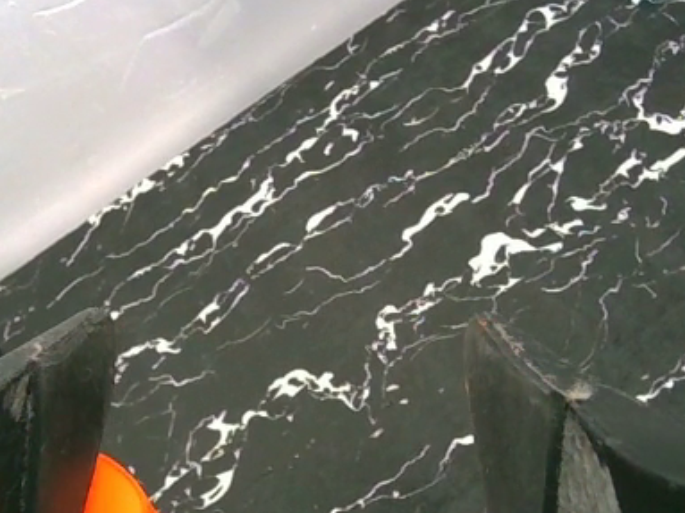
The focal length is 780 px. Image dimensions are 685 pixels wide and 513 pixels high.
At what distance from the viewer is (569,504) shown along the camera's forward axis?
0.09 meters

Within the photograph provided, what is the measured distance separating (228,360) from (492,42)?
308 millimetres

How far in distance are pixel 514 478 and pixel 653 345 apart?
337mm

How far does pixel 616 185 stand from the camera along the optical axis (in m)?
0.48

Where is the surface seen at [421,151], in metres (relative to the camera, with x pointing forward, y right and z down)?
(0.551, 0.055, -0.075)

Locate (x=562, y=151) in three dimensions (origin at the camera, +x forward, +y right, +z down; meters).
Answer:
(0.509, 0.144, -0.069)

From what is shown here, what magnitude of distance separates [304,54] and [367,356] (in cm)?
29.5

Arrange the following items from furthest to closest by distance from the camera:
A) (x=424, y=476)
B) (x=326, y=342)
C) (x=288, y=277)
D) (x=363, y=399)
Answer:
(x=288, y=277)
(x=326, y=342)
(x=363, y=399)
(x=424, y=476)

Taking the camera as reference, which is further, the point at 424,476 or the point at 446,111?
the point at 446,111

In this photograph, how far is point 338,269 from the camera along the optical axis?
518mm

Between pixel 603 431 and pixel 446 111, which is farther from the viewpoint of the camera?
pixel 446 111

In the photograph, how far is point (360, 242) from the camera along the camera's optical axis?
525 millimetres

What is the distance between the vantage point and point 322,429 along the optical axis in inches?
18.01

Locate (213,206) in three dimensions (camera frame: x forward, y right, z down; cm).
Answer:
(59.3, -9.9, -3.9)

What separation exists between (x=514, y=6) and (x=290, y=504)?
405mm

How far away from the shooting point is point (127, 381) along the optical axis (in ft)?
1.73

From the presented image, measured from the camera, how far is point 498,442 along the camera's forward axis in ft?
0.40

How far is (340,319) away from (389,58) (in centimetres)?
23.5

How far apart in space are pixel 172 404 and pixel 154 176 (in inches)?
8.43

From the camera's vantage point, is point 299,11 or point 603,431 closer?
point 603,431

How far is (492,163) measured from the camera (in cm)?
52.3

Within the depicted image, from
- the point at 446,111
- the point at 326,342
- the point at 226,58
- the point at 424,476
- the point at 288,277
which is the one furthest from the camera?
the point at 226,58

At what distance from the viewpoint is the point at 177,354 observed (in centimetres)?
52.5
